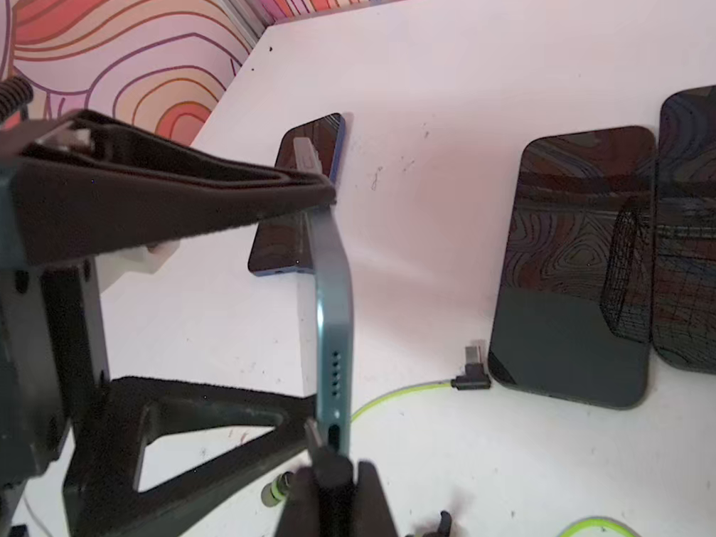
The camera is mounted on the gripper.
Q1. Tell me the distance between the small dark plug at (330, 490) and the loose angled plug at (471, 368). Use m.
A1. 0.193

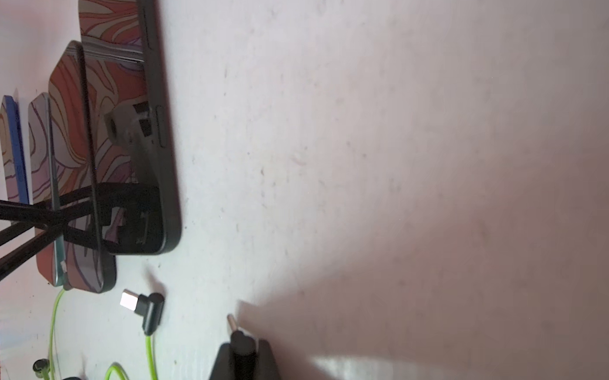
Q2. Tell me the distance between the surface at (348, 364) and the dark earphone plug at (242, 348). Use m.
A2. 0.032

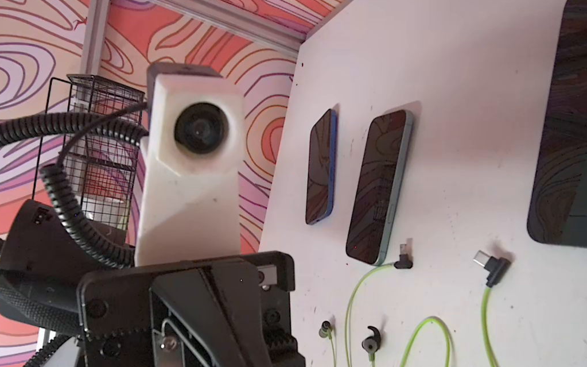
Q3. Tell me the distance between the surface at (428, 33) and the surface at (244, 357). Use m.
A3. 0.382

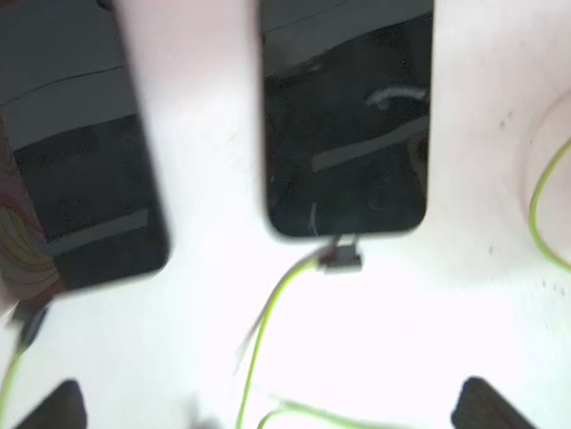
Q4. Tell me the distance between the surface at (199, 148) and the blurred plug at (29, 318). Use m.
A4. 0.097

